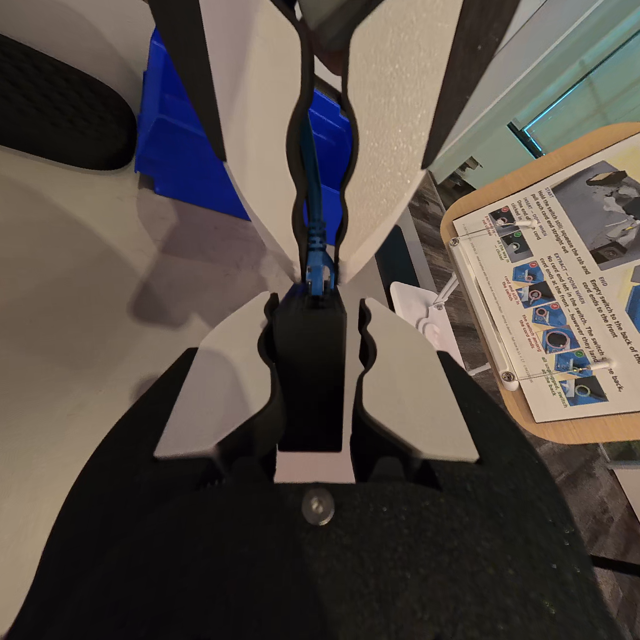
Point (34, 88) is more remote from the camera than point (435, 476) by 19.8 centimeters.
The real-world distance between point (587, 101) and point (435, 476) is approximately 508.8 centimeters.
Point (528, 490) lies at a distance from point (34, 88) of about 45.3 centimeters.
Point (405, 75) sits 7.3 centimeters from the camera.
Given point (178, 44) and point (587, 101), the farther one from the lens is point (587, 101).
